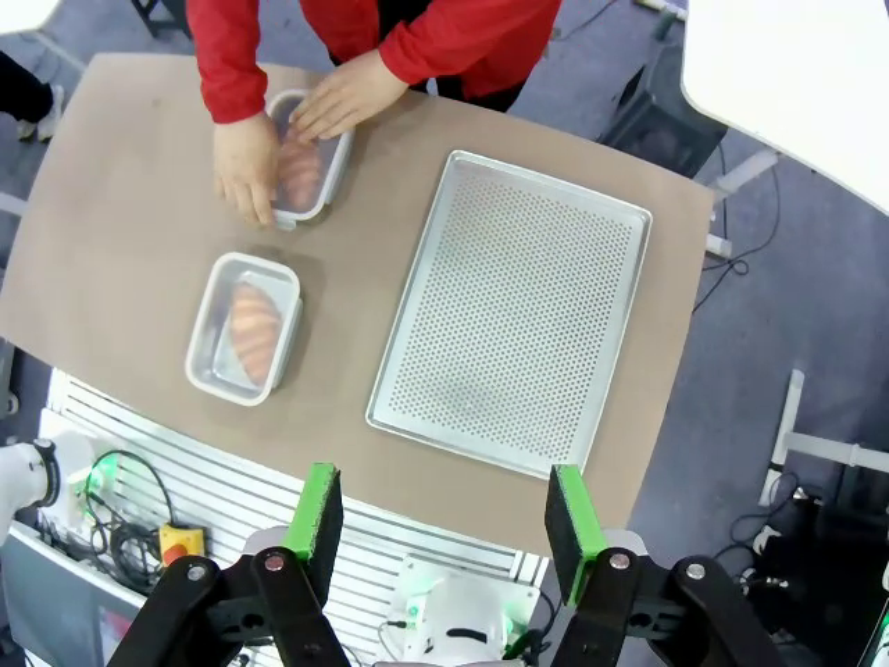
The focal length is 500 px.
1. In this image, is the large perforated metal tray at (514, 313) narrower than 60 centimetres?
Yes
2. How far away from the viewer does the golden-brown bread at (252, 327) sit?
64.4 centimetres
3. From the camera, how far is the large perforated metal tray at (514, 313)?
68.4 centimetres
